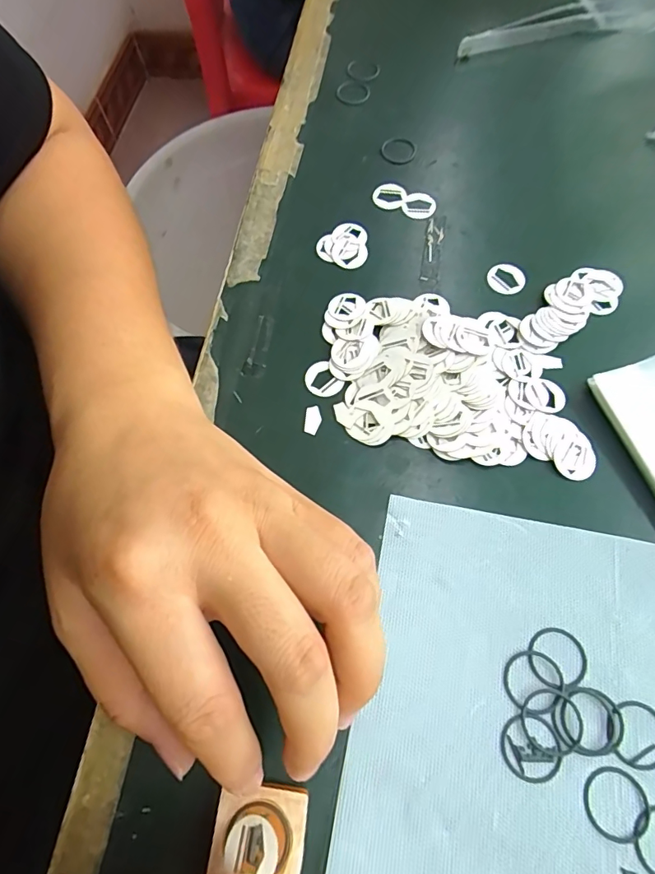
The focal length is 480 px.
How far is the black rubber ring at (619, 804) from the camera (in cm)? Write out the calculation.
Endpoints: (619, 768), (620, 843)
Physical size ~ 2.5 cm
Size in the image = sqrt((620 - 619)**2 + (843 - 768)**2) = 75 px
Distance from the camera = focal length * physical size / size in the image = 480 * 2.5 / 75 = 16.0 cm
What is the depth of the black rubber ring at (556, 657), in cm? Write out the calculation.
Endpoints: (558, 628), (558, 688)
Physical size ~ 2.2 cm
Size in the image = 688 - 628 = 60 px
Distance from the camera = focal length * physical size / size in the image = 480 * 2.2 / 60 = 17.6 cm
